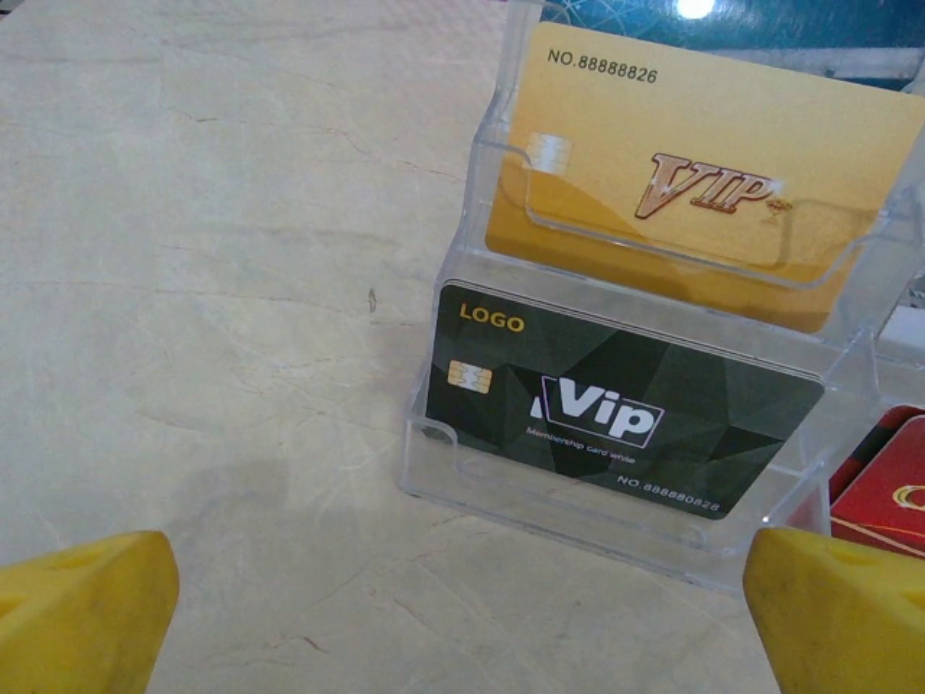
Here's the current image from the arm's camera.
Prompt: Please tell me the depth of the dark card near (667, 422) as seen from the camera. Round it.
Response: Approximately 0.13m.

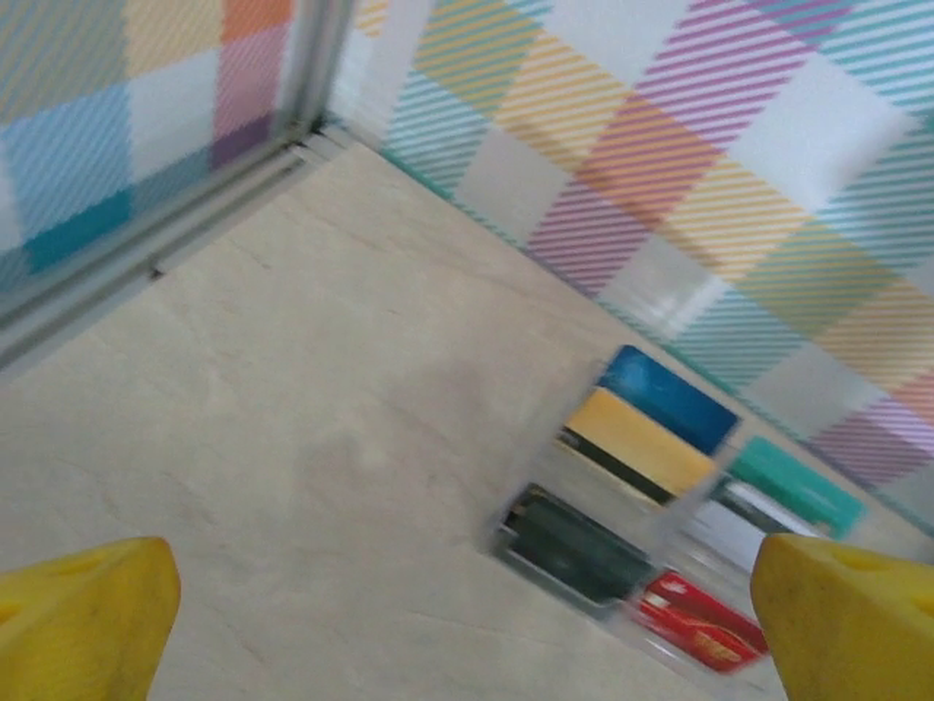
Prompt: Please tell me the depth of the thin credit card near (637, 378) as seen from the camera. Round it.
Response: Approximately 0.35m.

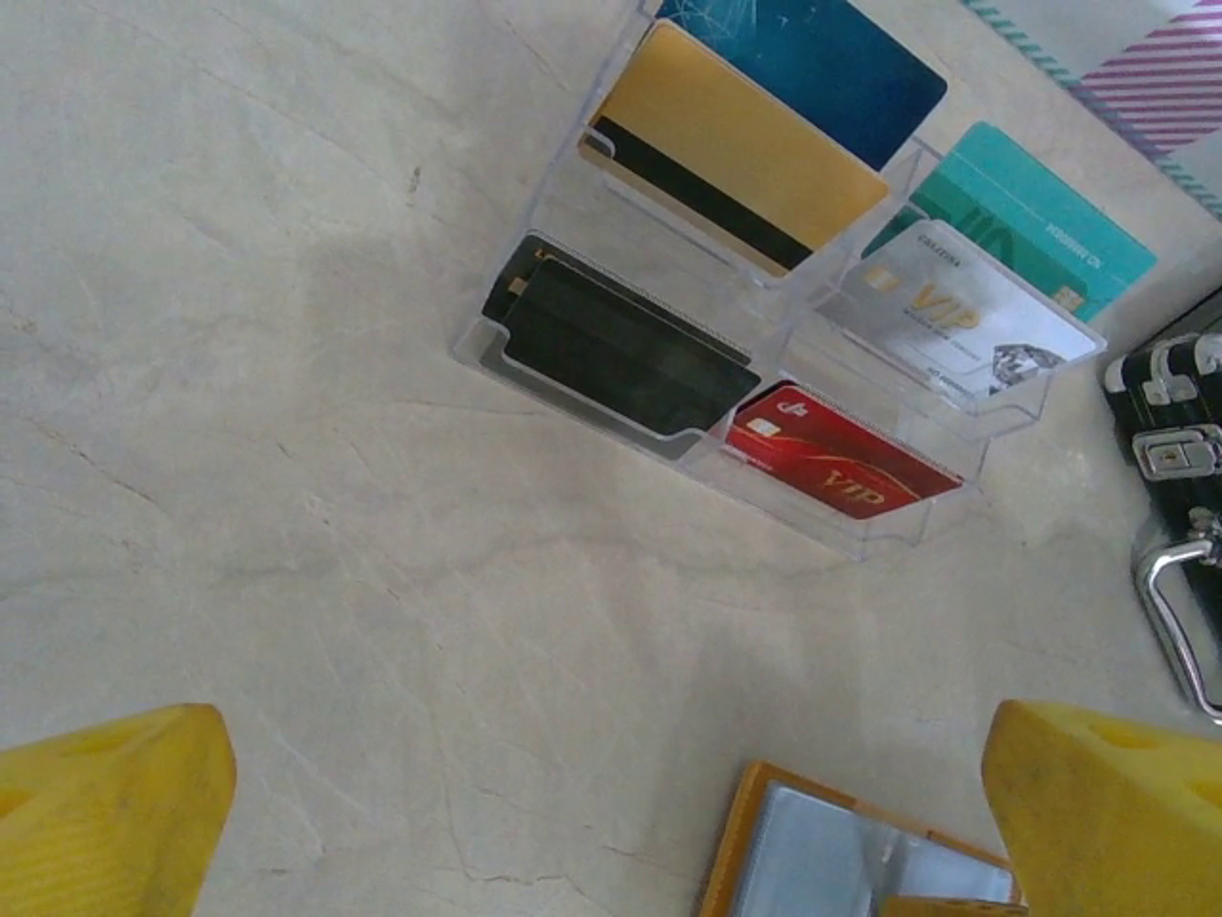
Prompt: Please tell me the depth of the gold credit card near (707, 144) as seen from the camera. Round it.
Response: Approximately 0.23m.

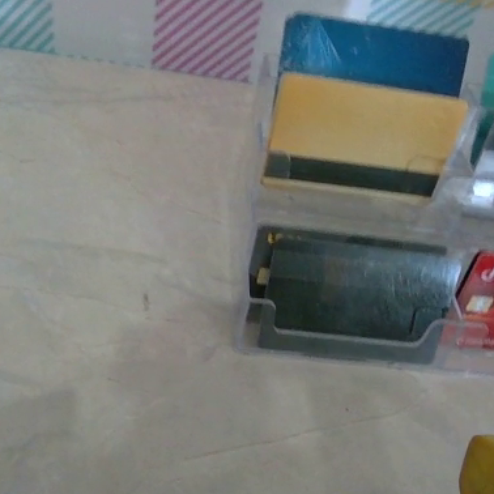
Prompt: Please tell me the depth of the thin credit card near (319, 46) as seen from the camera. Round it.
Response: Approximately 0.23m.

